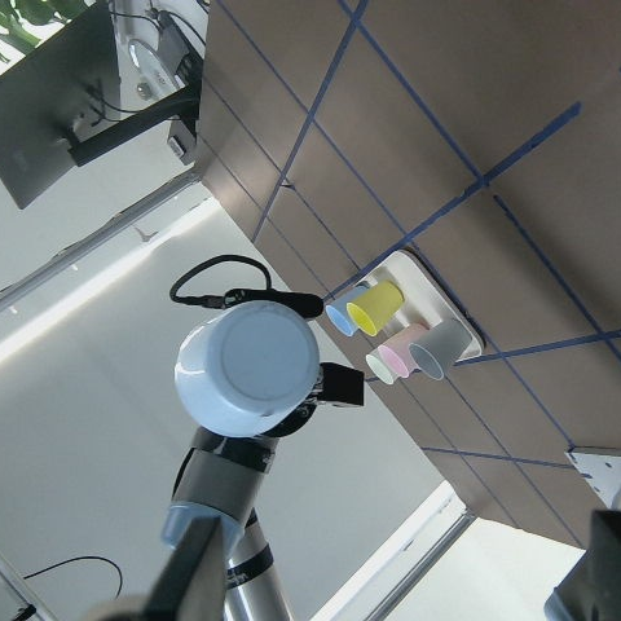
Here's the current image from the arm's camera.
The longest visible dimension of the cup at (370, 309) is 0.10 m.
